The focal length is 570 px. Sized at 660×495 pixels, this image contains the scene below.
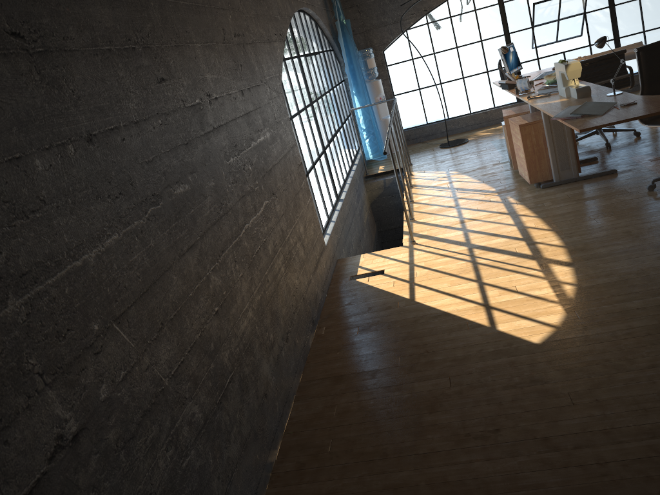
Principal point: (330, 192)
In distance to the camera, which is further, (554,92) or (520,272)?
(554,92)

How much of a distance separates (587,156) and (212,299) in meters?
4.36

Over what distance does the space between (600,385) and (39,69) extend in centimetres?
225

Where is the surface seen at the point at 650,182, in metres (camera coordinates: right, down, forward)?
(2.38, -0.07, 4.24)

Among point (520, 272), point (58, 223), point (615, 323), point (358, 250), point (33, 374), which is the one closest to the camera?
point (33, 374)

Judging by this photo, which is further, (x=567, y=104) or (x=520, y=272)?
(x=567, y=104)

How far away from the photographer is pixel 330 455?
7.47ft

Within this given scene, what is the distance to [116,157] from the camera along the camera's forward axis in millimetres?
1684

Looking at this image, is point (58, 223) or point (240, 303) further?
point (240, 303)

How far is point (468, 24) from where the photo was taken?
21.0 metres

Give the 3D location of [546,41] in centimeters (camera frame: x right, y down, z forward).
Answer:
(701, -488, 1843)

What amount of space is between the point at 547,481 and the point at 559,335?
91 cm

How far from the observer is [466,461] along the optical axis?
80.8 inches

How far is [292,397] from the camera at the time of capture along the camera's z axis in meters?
2.71

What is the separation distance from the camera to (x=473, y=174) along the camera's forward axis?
226 inches

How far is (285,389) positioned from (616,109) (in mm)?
2595

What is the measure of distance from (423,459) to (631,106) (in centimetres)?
254

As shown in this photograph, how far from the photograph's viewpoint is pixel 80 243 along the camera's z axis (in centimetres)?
143

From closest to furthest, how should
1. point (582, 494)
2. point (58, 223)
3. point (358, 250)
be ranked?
1. point (58, 223)
2. point (582, 494)
3. point (358, 250)

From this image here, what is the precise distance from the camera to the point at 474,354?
269 cm

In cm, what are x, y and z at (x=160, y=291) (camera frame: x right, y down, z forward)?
(-52, 31, 176)

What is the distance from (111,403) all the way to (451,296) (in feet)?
7.52

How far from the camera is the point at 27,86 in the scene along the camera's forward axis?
137 cm
